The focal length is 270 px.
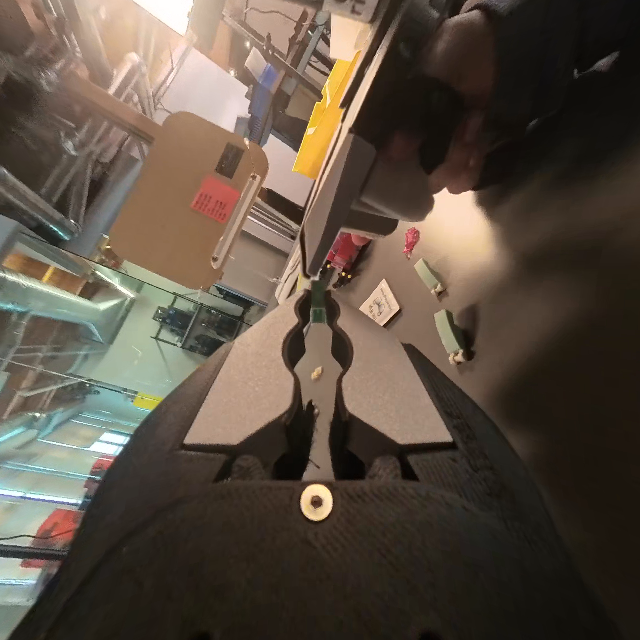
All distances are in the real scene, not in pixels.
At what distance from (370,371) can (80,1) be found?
12.133 ft

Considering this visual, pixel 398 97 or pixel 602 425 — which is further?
pixel 398 97

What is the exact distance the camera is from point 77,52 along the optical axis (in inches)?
87.15

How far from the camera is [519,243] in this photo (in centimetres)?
14.8

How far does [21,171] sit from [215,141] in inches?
143.64

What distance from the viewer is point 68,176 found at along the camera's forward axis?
9.265 feet

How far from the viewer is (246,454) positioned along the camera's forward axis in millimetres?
63

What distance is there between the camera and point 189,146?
56.6cm

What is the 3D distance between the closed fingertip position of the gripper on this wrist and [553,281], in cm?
11.2

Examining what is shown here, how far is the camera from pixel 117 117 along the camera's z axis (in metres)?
2.506

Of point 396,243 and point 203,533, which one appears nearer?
point 203,533

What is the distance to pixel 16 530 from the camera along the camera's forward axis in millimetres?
3334

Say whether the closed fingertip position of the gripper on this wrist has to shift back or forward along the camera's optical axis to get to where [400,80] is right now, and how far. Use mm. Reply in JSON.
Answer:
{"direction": "back", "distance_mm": 40}

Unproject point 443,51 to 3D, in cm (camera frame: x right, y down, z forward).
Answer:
(5.9, -12.8, 12.8)

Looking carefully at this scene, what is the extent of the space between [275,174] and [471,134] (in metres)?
5.160

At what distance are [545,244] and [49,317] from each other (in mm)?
5669

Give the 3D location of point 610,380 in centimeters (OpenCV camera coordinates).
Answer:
(10.2, 2.1, 9.5)

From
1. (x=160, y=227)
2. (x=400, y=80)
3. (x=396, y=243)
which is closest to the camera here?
(x=400, y=80)

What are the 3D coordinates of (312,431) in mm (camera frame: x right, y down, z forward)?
(-7, 107, 257)

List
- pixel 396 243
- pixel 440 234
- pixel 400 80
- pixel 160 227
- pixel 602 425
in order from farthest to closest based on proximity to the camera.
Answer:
pixel 160 227 > pixel 396 243 > pixel 440 234 > pixel 400 80 > pixel 602 425

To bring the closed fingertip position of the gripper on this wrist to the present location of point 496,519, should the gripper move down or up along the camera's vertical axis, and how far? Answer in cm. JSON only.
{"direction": "down", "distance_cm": 5.3}

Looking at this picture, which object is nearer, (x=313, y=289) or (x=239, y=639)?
(x=239, y=639)

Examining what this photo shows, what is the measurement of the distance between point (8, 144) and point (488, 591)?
4224mm

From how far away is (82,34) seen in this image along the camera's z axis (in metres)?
2.287

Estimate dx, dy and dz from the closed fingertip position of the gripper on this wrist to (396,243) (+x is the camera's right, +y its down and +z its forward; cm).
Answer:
(7.6, -6.1, 11.5)

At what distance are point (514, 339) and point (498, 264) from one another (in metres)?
0.049

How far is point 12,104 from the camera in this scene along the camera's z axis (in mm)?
2403
